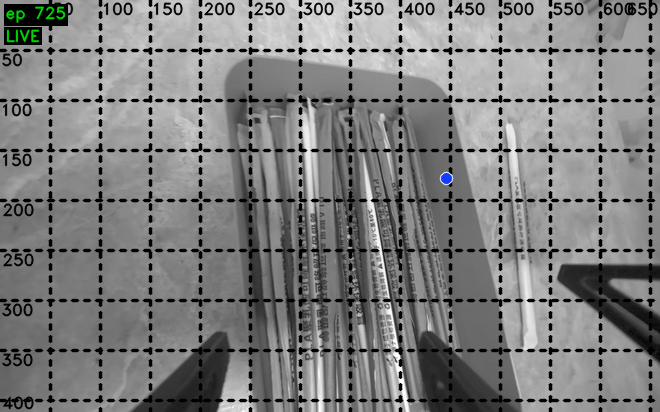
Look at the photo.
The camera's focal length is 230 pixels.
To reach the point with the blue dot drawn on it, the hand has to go right.
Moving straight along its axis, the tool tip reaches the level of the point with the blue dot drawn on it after 5.2 inches.
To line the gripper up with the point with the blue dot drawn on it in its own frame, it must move 0.7 inches up.
